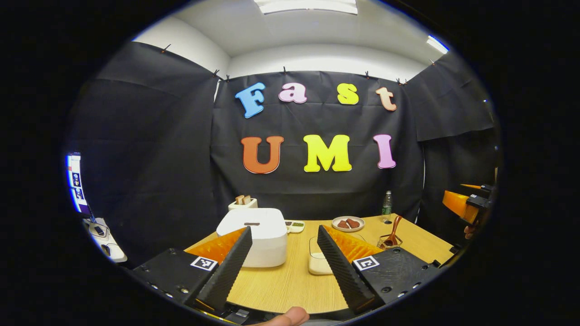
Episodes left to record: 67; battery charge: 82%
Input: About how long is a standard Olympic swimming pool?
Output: 50 metres
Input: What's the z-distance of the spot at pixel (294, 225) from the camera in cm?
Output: 73.4 cm
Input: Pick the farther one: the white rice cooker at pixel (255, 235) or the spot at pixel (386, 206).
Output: the spot at pixel (386, 206)
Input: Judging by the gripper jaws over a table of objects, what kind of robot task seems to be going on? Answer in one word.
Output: Manipulation
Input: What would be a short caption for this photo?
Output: Gripper's view of a table below colourful letters
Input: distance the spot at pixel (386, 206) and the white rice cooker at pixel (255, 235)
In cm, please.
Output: 70.1 cm
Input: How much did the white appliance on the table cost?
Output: Can't tell from the photo
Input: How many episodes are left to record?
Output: There are 67 episodes left to record.
